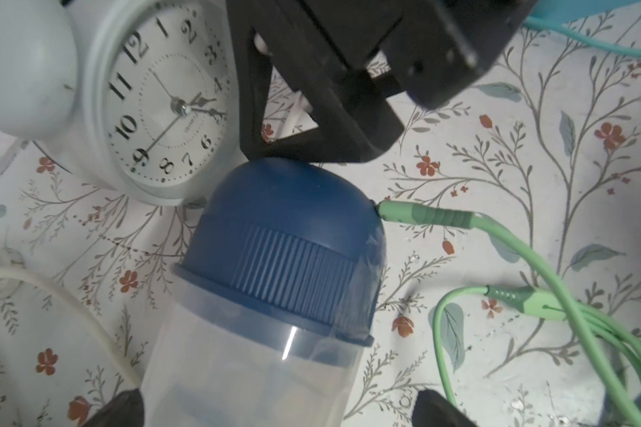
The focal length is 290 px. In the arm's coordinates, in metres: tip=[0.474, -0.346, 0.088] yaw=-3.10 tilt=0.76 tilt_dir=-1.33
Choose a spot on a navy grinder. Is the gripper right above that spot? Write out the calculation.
Navy grinder: at (287, 235)
Spot straight below the gripper: (310, 372)
Offset right in the picture ~ 0.002 m
Offset up in the picture ~ 0.051 m
Picture right, in the arm's axes = (cos(yaw), sin(yaw)) = (cos(-3.10), sin(-3.10)) = (-0.999, -0.042)
Picture up, in the arm's axes = (-sin(yaw), cos(yaw)) = (0.042, -0.999)
Move = offset right * picture right + offset up * picture up = 0.002 * (-0.999, -0.042) + 0.051 * (0.042, -0.999) = (0.000, -0.051) m
Target = tip + move = (0.474, -0.346) + (0.000, -0.051) = (0.474, -0.397) m
Distance to move = sqrt(0.000**2 + (-0.051)**2) = 0.051 m
Lined up (within 0.02 m)? 0.051 >= 0.02, so no
